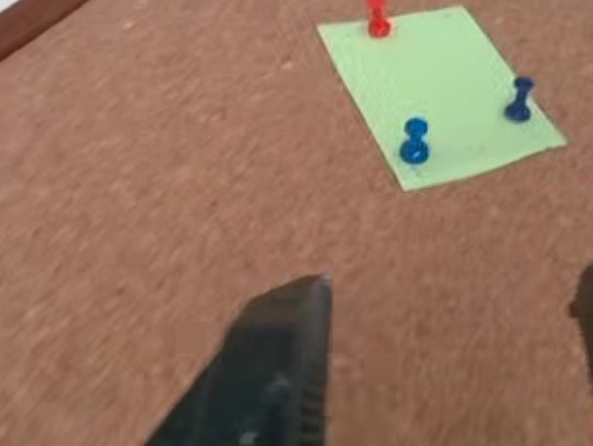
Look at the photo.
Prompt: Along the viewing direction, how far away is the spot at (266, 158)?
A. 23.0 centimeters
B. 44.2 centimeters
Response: A.

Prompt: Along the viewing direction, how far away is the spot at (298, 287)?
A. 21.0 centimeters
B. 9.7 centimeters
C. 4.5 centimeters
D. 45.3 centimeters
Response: B.

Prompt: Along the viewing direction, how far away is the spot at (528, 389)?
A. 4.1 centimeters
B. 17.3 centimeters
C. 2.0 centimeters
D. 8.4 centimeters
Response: B.

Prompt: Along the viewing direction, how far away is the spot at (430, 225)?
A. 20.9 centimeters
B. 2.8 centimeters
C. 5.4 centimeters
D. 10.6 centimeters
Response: A.

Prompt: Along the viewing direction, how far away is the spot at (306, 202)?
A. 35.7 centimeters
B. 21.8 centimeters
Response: B.

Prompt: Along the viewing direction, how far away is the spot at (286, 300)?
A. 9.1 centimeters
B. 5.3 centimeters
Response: A.

